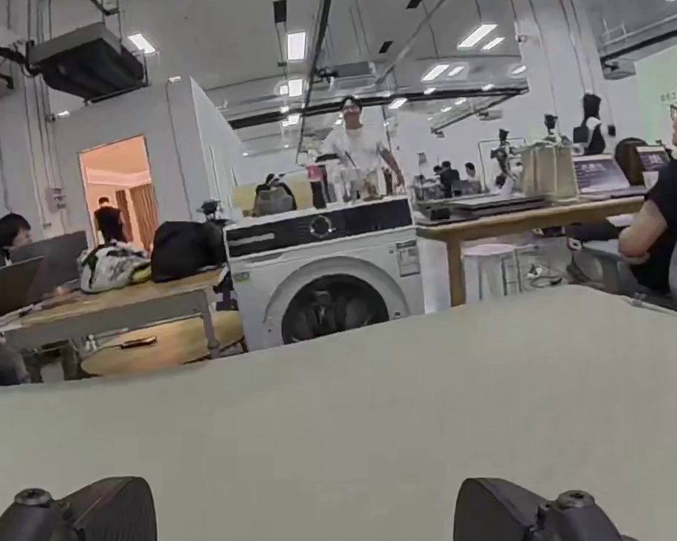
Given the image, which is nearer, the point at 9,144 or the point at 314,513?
the point at 314,513

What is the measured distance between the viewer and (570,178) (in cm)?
134.2

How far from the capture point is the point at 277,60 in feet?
25.761

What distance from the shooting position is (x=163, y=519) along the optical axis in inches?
15.08

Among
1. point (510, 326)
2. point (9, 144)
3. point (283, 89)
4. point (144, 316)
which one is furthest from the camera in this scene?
point (283, 89)

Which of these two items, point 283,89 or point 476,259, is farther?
point 283,89

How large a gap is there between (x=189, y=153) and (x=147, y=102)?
3.406 ft

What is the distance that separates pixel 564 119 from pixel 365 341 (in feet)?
19.842

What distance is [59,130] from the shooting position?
526.8 centimetres

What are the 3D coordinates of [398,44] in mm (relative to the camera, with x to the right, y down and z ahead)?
(1354, -4873, 8244)

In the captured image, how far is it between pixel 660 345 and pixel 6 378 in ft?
6.088

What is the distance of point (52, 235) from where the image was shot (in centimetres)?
502.8

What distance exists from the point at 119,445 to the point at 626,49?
10.820m

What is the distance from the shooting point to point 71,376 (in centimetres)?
149.3

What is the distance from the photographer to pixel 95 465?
50.3 centimetres

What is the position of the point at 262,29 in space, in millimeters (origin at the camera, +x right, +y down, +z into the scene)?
(-1445, -4917, 7558)

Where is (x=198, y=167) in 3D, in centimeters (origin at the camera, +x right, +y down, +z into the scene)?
(-203.8, -154.0, 587.3)

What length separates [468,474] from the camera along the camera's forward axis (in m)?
0.407

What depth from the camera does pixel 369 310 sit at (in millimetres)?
1337

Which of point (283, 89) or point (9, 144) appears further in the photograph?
point (283, 89)

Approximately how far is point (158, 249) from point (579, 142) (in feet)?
13.021

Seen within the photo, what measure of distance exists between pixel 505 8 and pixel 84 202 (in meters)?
7.715

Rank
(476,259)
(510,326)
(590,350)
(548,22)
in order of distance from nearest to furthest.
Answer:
(590,350)
(510,326)
(476,259)
(548,22)
